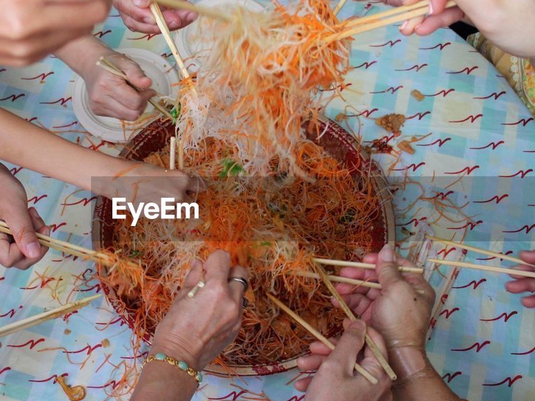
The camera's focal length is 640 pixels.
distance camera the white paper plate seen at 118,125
854 mm
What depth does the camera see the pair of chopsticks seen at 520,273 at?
701 mm
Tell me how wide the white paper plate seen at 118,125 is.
146 mm
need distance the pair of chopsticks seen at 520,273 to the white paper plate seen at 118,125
527 mm
